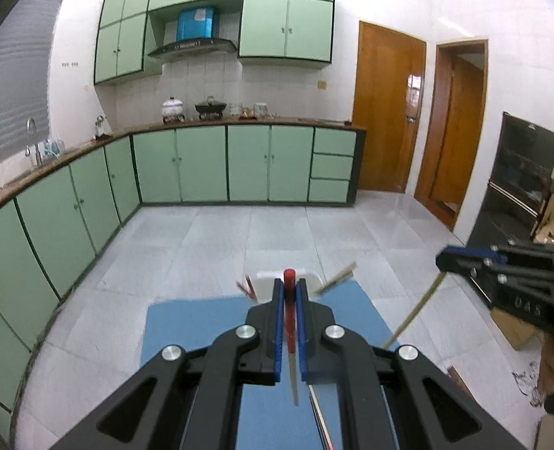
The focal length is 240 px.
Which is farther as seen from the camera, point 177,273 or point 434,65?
point 434,65

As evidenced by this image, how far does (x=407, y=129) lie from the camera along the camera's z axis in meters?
2.376

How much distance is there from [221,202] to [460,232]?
2369 millimetres

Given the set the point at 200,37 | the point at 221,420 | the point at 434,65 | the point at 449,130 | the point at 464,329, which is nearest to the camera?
the point at 221,420

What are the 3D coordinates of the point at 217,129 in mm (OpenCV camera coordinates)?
(-504, -801, 1852)

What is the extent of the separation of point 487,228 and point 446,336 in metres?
0.802

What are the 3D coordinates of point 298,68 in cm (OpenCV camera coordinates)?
(19.7, -160.9, 205.0)

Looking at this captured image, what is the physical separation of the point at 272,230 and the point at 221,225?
42.2cm

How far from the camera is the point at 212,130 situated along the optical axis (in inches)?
72.87

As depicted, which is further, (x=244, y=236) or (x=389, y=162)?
(x=389, y=162)

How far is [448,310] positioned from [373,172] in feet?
6.400

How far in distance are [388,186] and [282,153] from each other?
1575 millimetres

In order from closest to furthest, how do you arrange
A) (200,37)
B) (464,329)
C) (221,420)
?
(221,420) < (464,329) < (200,37)

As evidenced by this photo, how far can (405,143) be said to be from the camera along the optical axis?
2.463m

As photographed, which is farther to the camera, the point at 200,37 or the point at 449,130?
the point at 449,130

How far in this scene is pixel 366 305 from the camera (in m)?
0.566

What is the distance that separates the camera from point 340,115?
7.587 feet

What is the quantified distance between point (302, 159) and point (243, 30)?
129.4cm

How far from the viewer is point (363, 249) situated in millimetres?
1678

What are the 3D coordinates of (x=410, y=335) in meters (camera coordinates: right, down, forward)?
(0.686, 0.573, 0.988)

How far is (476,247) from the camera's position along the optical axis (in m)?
1.233

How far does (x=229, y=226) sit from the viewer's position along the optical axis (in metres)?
1.901

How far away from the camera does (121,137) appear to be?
1645 mm
